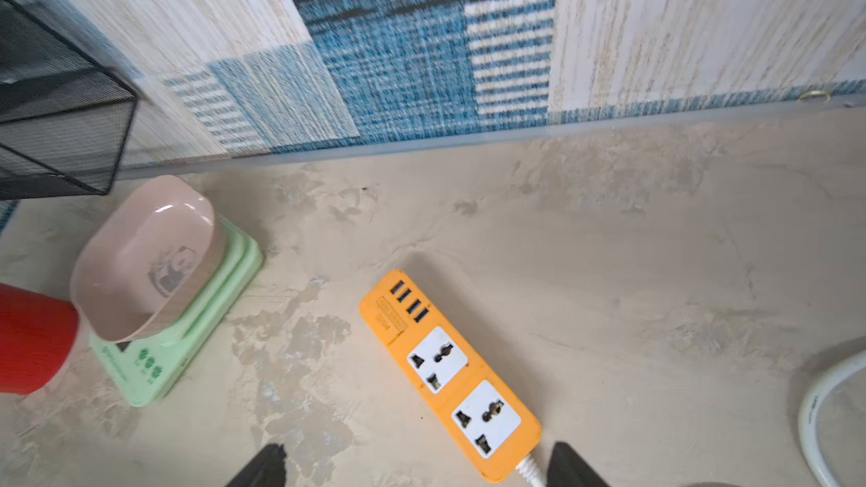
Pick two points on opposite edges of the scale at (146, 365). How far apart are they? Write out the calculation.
True span: about 19.0 cm
Opposite edges: (111, 378), (258, 247)
Apparent span = sqrt((258 - 111)^2 + (378 - 247)^2) = 197 px
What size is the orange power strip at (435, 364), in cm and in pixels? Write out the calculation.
True span: about 15.9 cm
Opposite edges: (371, 291), (521, 460)
Apparent span = sqrt((521 - 371)^2 + (460 - 291)^2) = 226 px
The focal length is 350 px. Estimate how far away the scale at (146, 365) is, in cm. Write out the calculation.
Depth = focal length * true span / apparent span = 350 * 19.0 / 197 = 33.8 cm
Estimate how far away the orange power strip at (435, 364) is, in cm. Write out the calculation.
Depth = focal length * true span / apparent span = 350 * 15.9 / 226 = 24.6 cm
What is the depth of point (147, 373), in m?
0.339
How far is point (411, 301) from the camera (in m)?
0.281
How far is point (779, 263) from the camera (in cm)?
25.0
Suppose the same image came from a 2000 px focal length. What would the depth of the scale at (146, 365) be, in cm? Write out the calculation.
Depth = focal length * true span / apparent span = 2000 * 19.0 / 197 = 192.9 cm
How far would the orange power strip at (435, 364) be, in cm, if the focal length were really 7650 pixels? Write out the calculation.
Depth = focal length * true span / apparent span = 7650 * 15.9 / 226 = 538.2 cm
